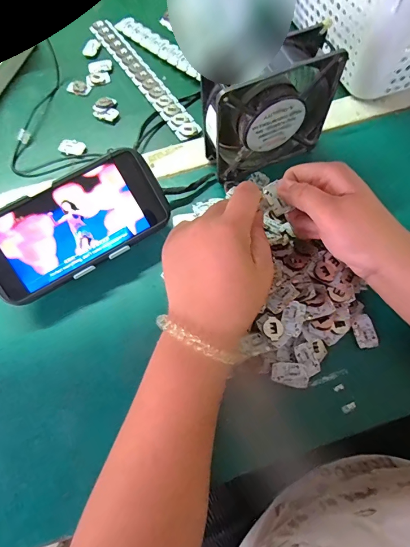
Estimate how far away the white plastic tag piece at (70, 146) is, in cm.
41.9
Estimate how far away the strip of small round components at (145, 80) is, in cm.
45.5
